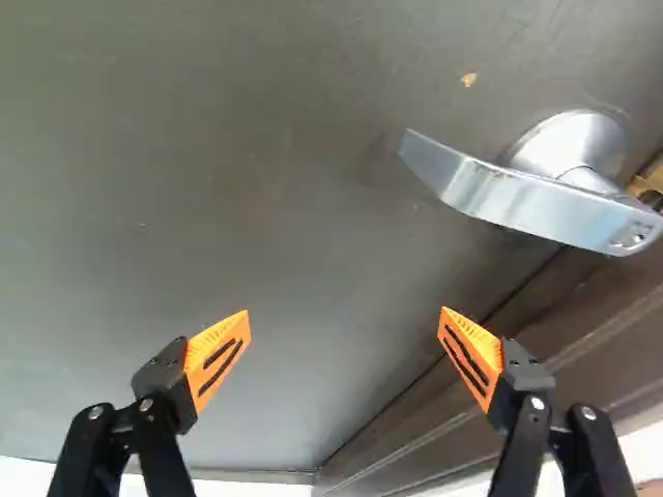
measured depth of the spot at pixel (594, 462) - 80mm
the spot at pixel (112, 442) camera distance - 98mm
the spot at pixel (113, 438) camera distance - 98mm
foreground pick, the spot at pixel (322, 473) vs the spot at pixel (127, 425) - the spot at pixel (127, 425)
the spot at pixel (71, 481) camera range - 75mm
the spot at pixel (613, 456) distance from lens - 82mm
